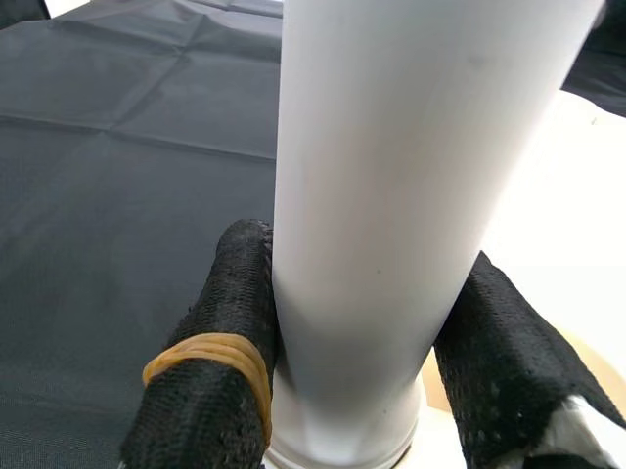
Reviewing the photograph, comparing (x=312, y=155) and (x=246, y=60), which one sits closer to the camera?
(x=312, y=155)

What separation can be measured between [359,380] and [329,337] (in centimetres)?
1.3

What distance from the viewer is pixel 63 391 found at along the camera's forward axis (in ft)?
0.47

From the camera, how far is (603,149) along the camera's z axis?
302mm

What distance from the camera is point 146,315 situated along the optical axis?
17.2 cm

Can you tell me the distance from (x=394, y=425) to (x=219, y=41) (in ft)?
1.56

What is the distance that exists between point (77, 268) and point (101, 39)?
33.6 cm

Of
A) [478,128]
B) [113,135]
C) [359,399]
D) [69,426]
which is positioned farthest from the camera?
[113,135]

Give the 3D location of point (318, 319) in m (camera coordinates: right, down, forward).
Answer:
(0.000, 0.015, 0.062)

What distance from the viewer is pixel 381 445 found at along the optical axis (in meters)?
0.09

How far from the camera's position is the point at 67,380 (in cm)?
14.6

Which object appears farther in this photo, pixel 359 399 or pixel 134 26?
pixel 134 26

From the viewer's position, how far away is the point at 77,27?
0.43m

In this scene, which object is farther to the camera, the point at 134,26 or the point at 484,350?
the point at 134,26

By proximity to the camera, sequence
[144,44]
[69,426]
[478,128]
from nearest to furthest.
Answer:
1. [478,128]
2. [69,426]
3. [144,44]

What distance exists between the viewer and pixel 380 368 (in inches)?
2.72

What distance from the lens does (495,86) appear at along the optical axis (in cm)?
5.1

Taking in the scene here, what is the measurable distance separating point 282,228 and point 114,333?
0.448 feet

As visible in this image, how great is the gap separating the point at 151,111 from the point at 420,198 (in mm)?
318

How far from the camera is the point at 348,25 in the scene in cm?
5.0

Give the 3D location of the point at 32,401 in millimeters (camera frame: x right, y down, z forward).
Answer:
(-100, 61, 139)

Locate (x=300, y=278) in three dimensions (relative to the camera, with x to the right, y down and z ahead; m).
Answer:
(-0.003, 0.008, 0.061)
